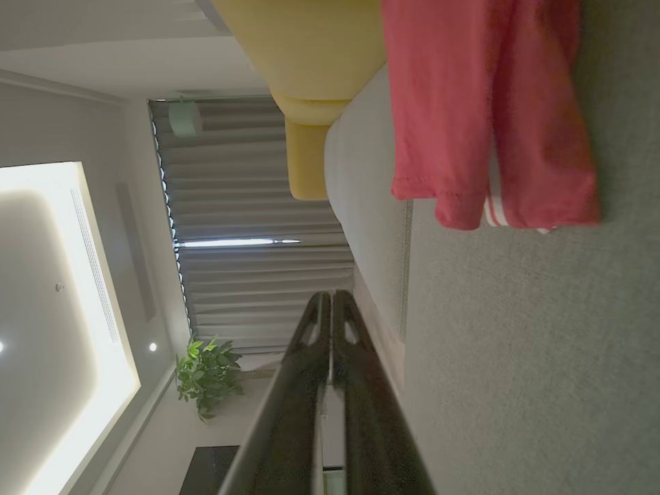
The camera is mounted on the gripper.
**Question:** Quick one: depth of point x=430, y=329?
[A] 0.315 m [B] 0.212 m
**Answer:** [A]

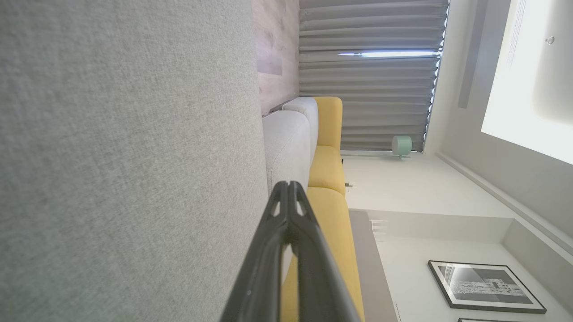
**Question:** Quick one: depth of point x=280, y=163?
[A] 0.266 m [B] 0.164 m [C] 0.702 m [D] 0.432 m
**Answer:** [C]

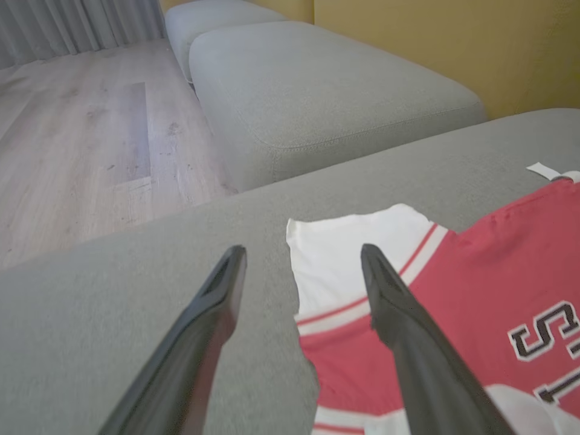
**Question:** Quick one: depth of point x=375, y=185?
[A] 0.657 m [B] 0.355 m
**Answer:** [B]

